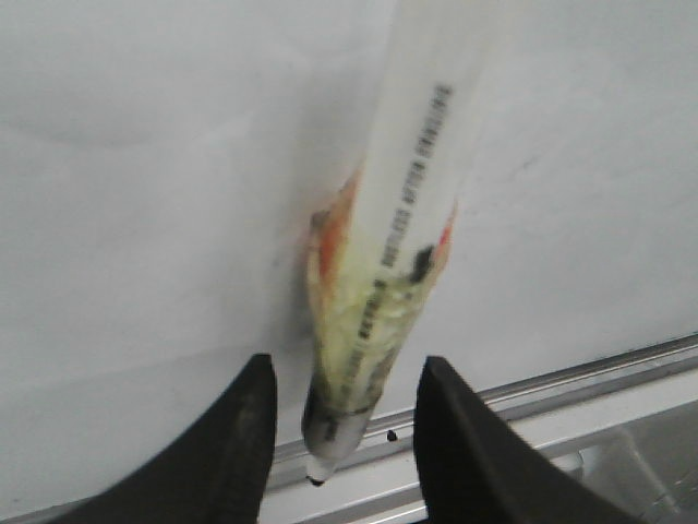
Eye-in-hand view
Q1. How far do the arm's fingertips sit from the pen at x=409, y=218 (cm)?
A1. 5.5 centimetres

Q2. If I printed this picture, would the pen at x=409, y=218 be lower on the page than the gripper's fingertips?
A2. no

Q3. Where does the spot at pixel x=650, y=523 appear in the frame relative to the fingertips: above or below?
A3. below

